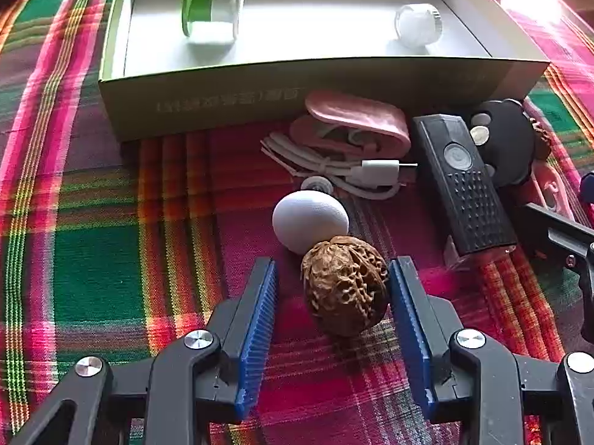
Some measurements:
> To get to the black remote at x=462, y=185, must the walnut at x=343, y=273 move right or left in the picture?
right
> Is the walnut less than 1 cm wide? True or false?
false
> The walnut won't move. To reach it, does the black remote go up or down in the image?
down
